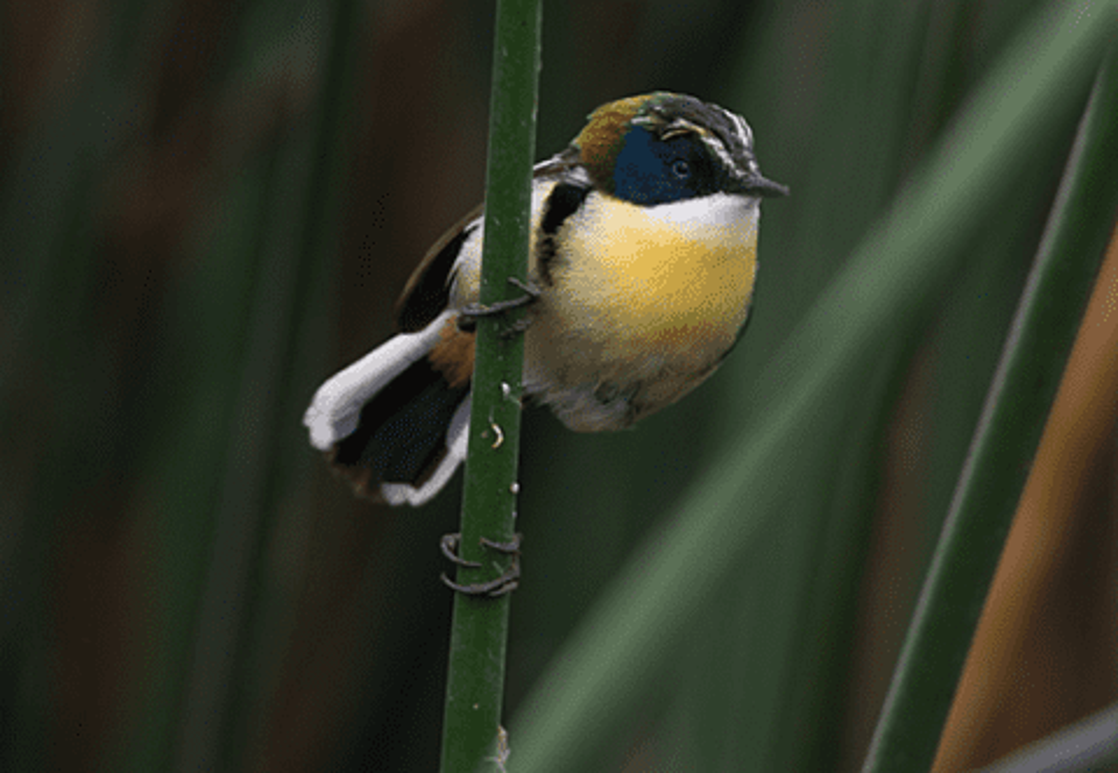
I'm wondering how far the surface at (480,601) is from the small bird at (583,296). Use a full sentence.
=> distance from the small bird at (583,296) to the surface at (480,601) is roughly 0.088 meters
How far back from the lens is the small bird at (583,296)? Use a full sentence.
=> The small bird at (583,296) has a depth from the camera of 0.295 meters.
How far away from the viewer does the surface at (3,252) sit? Use a full sentence.
=> From the lens, the surface at (3,252) is about 0.373 meters away.
Tell me how far into the scene the surface at (480,601) sits, measured from the camera. Use a full sentence.
=> In this image, the depth of the surface at (480,601) is roughly 0.218 meters.
